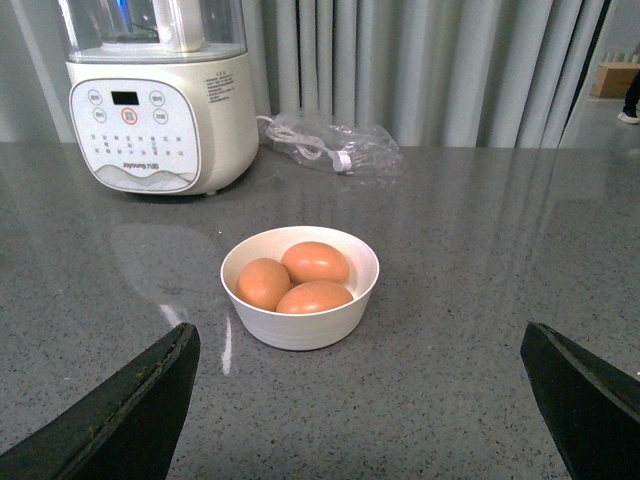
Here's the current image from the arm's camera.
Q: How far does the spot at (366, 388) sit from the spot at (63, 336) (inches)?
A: 9.1 inches
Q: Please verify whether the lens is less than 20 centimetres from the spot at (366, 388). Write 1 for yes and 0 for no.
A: 0
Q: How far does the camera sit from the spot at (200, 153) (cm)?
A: 45.8 centimetres
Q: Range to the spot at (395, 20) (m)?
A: 0.640 metres
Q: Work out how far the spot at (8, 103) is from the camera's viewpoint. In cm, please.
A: 74.0 centimetres
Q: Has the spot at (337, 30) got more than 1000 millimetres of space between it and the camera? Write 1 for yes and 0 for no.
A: 0
